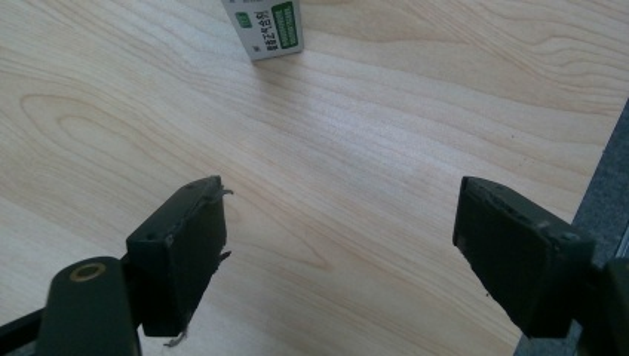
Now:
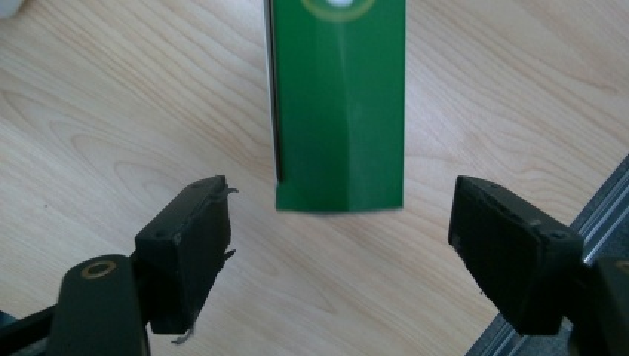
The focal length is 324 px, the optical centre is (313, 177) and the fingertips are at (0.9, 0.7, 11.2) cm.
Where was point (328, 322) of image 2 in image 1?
[324, 286]
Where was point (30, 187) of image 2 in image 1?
out of view
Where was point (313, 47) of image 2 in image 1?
out of view
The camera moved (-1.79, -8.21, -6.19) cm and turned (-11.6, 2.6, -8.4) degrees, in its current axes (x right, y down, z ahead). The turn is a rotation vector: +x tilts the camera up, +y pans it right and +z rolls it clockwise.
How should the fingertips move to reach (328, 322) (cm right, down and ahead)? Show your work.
Same point in image 1: (324, 286)
Lens distortion: small
Corrected for the turn = (324, 286) rotated by (11.6, -2.6, 8.4) degrees = (298, 216)
Shift in y = 216 - 322 = -106 px
Pixels from centre = 216 - 177 = 39 px
Depth = (focal length * move down - pixels from centre * move ahead) / shift = (324 * (-8.21) - 39 * (-6.19)) / (-106) = (-2660.04 - (-241.41)) / (-106) = -2418.63 / (-106) = 22.8 cm
Right of the camera = (x - centre x) * depth / focal length = (328 - 313) * 22.8 / 324 = 1.1 cm
Down from the camera = (y - centre y) * depth / focal length = (322 - 177) * 22.8 / 324 = 10.2 cm
Offset = (right, down, depth) - fingertips = (1.1, 10.2, 22.8) - (0.9, 0.7, 11.2) = (0.2, 9.5, 11.6) cm
Would the fingertips close on that exact spot? no
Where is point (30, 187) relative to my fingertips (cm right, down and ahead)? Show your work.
Same point in image 1: out of view, so can't triangulate
Depth ≈ 20.2 cm
Right of the camera ≈ -17.9 cm
Down from the camera ≈ 0.6 cm
Offset = (right, down, depth) - fingertips = (-17.9, 0.6, 20.2) - (0.9, 0.7, 11.2) = (-18.8, -0.1, 9.0) cm
Would the fingertips close on that exact spot? no
